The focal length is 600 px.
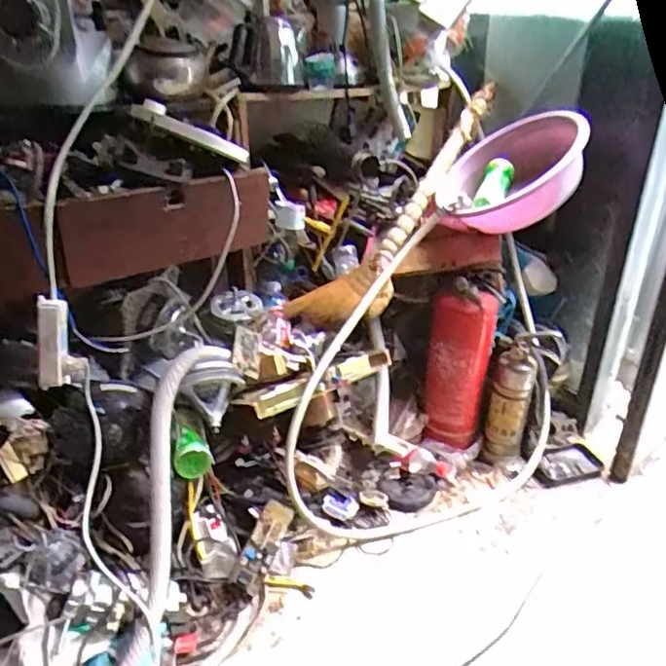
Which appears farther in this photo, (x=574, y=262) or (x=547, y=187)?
(x=574, y=262)

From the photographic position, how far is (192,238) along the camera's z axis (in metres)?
1.184

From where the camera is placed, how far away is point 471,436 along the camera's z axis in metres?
1.485

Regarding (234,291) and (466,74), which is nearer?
(234,291)

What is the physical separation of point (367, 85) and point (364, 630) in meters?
1.193

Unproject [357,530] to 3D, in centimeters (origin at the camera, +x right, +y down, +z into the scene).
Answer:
(5.3, 42.0, 127.9)

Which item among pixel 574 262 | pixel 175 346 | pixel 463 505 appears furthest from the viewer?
pixel 574 262

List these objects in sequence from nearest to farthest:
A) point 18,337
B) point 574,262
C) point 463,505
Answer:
point 18,337 < point 463,505 < point 574,262

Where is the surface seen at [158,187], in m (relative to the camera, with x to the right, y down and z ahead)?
(-0.299, -0.249, 1.029)

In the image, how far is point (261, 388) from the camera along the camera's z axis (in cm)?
123.3

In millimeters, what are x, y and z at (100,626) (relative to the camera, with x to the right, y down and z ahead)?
(-391, 495, 1013)

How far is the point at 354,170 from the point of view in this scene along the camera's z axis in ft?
5.163

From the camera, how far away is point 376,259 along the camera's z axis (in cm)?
143.5

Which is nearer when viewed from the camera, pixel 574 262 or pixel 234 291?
pixel 234 291

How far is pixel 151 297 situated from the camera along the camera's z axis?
120.0 cm

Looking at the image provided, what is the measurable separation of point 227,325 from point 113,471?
1.228 feet

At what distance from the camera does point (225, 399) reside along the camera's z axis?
1.183m

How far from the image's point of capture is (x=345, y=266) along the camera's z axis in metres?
1.474

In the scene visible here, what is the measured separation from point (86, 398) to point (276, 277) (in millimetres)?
527

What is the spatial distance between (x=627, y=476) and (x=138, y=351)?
1.175 meters

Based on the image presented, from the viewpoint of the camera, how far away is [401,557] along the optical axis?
1239 millimetres

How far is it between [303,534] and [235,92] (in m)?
0.938

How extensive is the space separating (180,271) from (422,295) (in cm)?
56.3
